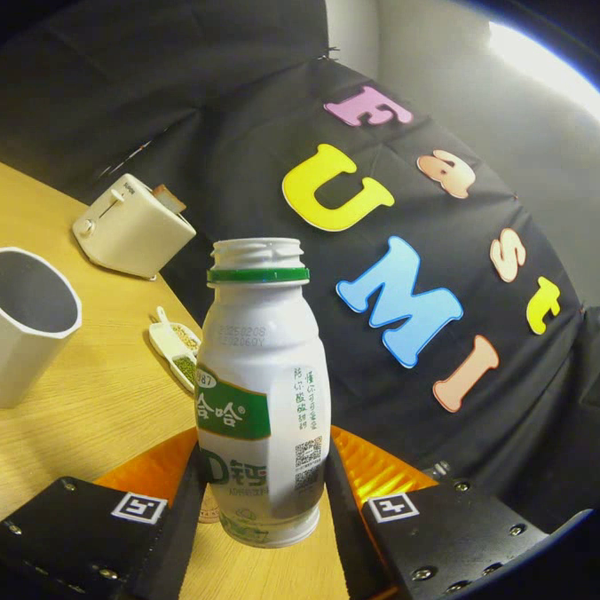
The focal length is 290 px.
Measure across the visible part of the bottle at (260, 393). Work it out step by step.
Physical span ≈ 5.1 cm
Edge pixels: (197, 393), (330, 393)
Span in pixels = 330 − 197 = 133 px
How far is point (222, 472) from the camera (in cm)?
10.4
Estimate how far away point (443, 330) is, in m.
0.79
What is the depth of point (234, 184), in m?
0.85
